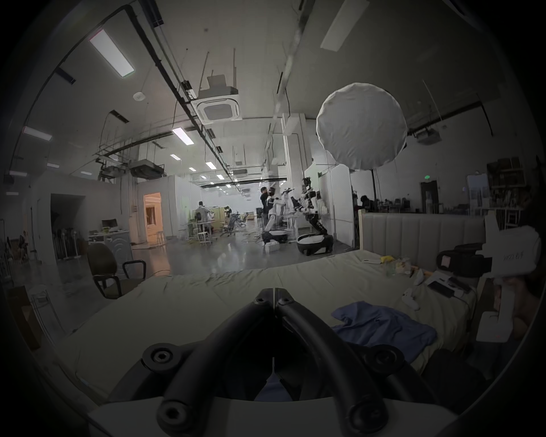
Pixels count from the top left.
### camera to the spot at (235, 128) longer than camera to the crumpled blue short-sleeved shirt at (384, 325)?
Yes

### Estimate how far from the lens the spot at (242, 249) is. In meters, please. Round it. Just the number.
4.4

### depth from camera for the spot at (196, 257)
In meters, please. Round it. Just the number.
3.8

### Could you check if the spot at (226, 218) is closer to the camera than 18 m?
Yes

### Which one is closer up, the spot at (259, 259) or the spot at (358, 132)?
spot at (358, 132)

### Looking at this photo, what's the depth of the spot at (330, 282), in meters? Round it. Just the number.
0.9

